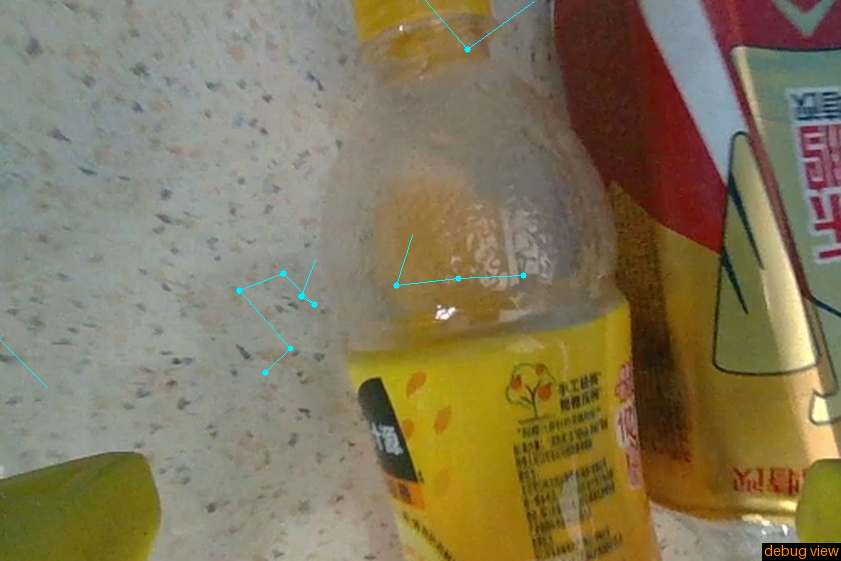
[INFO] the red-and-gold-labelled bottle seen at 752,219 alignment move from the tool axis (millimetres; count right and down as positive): 57, -17
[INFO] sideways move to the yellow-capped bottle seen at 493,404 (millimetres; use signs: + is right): 3
